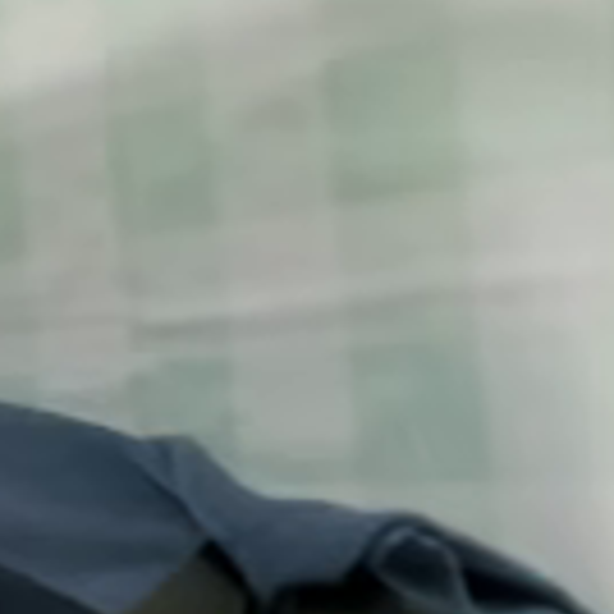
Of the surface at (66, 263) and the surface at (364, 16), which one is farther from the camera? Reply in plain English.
That's the surface at (66, 263).
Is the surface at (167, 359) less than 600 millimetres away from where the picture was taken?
yes
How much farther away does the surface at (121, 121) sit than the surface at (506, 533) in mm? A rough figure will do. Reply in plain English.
The gap is 48 millimetres.
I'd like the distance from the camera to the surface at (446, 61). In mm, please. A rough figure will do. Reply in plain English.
Depth: 285 millimetres.
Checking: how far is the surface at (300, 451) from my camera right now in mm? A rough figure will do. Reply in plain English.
Approximately 318 millimetres.
